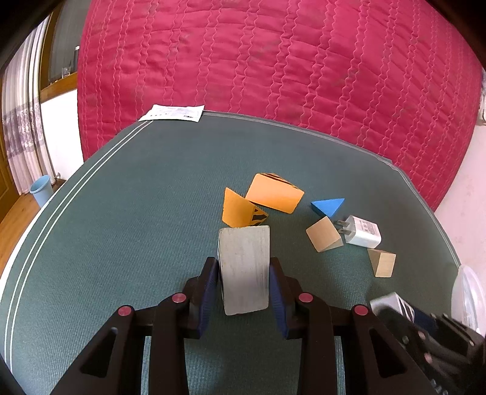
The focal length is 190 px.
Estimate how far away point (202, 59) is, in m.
0.372
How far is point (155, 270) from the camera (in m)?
0.133
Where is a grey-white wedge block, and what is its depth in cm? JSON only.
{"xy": [244, 269], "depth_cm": 11.0}
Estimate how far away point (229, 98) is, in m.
0.444
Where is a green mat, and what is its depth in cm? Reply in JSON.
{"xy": [137, 197], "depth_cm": 18.5}
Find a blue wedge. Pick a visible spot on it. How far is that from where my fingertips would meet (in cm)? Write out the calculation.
Where the fingertips would meet: pixel (243, 261), depth ≈ 13.1 cm
Blue wedge: pixel (328, 205), depth ≈ 18.6 cm
Forward = object depth - fingertip depth = 18.6 - 13.1 = 5.5 cm
Right of the fingertips ≈ 9.0 cm
Down from the fingertips ≈ -4.3 cm
Distance = sqrt(forward^2 + right^2 + down^2) = sqrt(5.5^2 + 9.0^2 + (-4.3)^2) = 11.4 cm
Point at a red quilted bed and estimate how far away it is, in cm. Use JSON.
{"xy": [273, 61], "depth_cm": 36.9}
